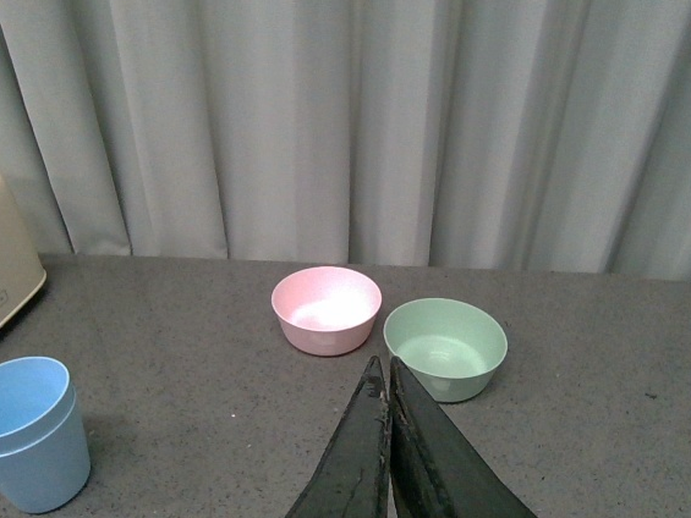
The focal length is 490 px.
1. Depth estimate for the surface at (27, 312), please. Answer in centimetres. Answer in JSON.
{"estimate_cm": 57.8}
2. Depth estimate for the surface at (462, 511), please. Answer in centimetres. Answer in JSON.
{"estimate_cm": 6.2}
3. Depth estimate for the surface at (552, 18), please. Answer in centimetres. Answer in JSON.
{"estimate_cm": 53.4}
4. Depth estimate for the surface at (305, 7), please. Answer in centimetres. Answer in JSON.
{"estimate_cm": 51.7}
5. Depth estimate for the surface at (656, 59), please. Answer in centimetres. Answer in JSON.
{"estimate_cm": 54.2}
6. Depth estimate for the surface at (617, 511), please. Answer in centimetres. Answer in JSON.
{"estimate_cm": 37.4}
